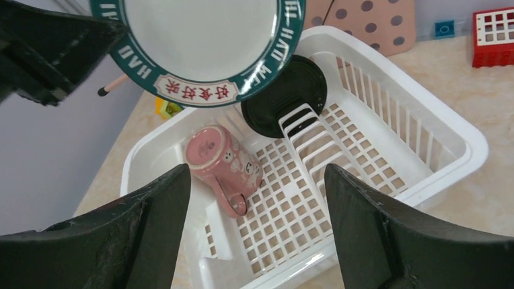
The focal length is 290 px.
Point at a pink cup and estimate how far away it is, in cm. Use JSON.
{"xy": [222, 161], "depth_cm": 42.3}
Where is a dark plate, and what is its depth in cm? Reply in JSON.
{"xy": [286, 97], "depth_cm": 50.0}
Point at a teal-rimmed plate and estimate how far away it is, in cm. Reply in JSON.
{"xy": [202, 23], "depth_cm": 29.8}
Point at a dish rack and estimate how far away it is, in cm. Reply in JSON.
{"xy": [474, 144], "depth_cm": 26.7}
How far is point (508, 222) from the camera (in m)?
0.341
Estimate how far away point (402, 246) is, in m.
0.067
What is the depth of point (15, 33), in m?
0.199
